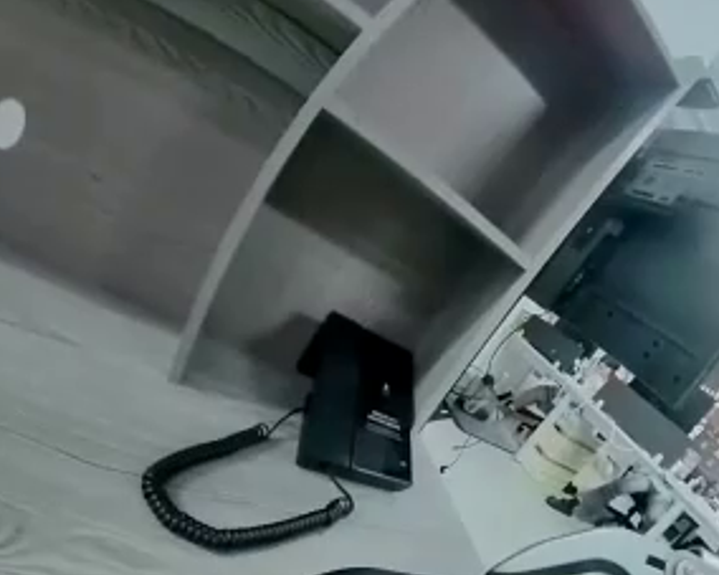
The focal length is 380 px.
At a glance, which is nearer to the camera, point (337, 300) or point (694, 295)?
point (337, 300)

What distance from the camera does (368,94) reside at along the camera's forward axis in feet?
1.45

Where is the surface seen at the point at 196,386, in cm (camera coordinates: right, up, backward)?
(-16.5, -8.8, -38.7)

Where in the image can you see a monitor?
(692, 264)

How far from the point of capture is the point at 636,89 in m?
0.39

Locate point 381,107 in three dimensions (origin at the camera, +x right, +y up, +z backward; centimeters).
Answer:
(1.5, 20.0, -44.7)

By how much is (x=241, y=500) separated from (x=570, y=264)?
0.99 metres

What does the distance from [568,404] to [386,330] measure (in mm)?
2668

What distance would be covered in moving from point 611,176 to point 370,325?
34.6cm

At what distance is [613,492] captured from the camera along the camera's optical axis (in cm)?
219.6

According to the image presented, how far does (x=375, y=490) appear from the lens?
0.36 metres

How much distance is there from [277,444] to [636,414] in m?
2.47

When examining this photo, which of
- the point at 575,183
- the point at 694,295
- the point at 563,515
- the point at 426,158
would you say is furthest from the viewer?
the point at 563,515

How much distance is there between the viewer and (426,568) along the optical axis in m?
0.28

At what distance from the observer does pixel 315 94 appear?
0.32 meters

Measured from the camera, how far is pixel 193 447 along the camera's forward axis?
0.29 m

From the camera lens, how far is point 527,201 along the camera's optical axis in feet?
1.53

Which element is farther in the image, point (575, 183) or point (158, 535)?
point (575, 183)
